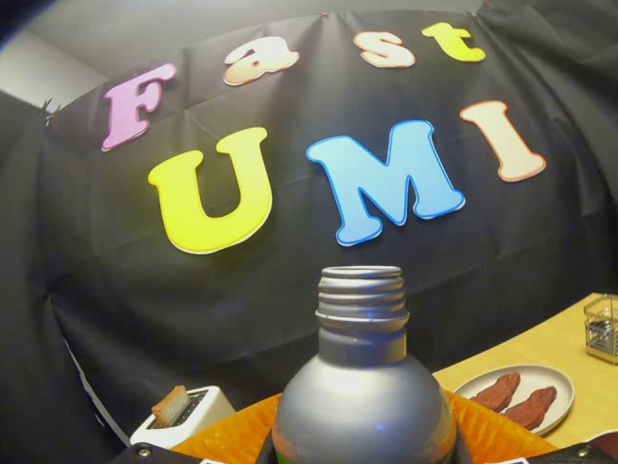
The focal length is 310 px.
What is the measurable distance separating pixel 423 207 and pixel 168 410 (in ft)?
2.19

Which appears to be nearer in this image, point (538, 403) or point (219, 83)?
point (538, 403)

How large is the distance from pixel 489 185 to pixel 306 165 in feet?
1.47

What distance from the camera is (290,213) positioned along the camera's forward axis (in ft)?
2.18

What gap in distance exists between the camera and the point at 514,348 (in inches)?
18.47

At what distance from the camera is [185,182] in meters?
0.69

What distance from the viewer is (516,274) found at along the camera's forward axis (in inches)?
24.41

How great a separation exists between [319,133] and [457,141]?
34.6cm

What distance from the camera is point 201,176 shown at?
27.22 inches

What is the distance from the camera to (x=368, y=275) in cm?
9.1

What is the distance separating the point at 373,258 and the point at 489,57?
91.7cm

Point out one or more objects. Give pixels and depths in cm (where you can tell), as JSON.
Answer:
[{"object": "orange mat", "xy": [235, 435], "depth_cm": 8.9}, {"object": "plate", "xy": [520, 397], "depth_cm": 31.7}, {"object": "toaster", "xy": [188, 419], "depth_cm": 33.8}, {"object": "uncapped bottle", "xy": [363, 430], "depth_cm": 6.9}, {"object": "wire holder", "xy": [613, 328]}]

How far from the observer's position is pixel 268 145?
0.70 m

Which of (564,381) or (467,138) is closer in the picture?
(564,381)

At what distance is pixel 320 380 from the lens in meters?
0.09

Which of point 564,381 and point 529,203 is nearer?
point 564,381

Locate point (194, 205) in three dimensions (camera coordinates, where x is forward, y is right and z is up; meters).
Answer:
(0.670, -0.260, 0.075)

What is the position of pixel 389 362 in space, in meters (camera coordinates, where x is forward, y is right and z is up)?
(0.086, 0.024, -0.046)
